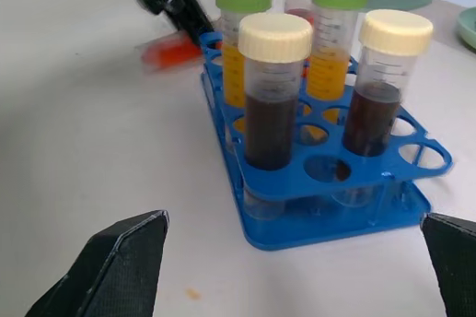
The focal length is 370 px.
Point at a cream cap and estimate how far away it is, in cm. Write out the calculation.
Pixel: (272, 38)
Endpoints: (239, 36), (310, 40)
Size in pixels = √((310 − 239)² + (40 − 36)²) = 71 px
Real size ≈ 3.2 cm
Distance = focal length × real size ÷ size in pixels = 370 × 3.2 ÷ 71 = 16.7 cm
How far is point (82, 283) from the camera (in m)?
0.062
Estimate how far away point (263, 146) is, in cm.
19.3
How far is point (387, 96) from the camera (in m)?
0.189
